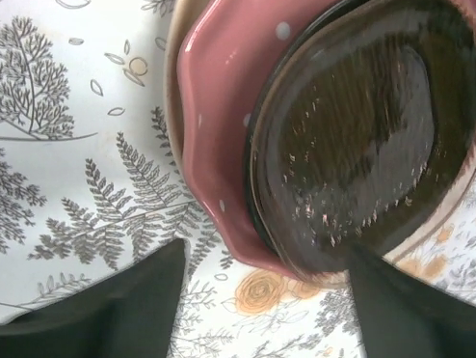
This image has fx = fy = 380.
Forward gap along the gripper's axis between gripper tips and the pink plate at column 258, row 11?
7.5 cm.

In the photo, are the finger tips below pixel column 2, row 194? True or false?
True.

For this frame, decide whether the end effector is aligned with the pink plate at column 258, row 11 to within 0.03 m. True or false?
false

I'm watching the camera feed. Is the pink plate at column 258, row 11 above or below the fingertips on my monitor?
Above.

